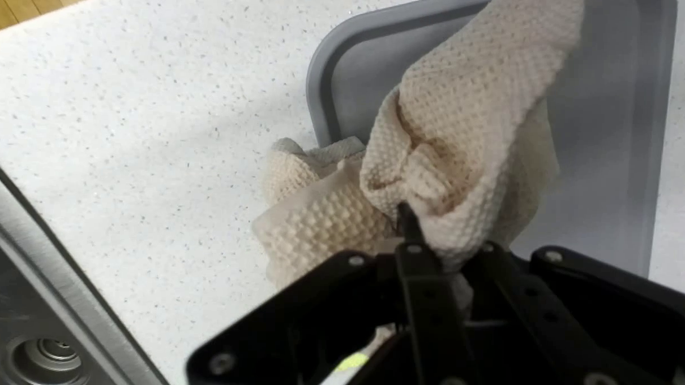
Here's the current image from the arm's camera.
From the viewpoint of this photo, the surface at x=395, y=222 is 16.2 cm away.
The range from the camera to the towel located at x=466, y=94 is 15.0 cm.
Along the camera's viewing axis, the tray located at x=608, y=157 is 37.9 cm out.
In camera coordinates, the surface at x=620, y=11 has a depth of 32.9 cm.
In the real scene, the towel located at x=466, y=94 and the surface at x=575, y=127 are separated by 27.0 cm, point to point.
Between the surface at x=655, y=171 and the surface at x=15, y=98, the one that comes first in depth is the surface at x=15, y=98.
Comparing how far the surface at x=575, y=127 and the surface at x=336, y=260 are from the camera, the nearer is the surface at x=336, y=260.
